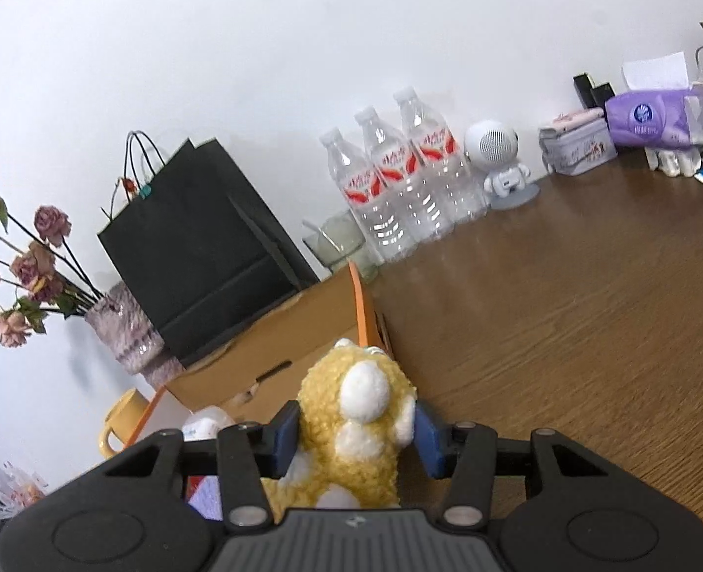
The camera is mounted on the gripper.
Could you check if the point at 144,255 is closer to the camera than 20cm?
no

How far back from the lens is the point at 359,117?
50.5cm

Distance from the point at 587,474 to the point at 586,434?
13.0cm

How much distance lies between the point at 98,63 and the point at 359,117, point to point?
53.3cm

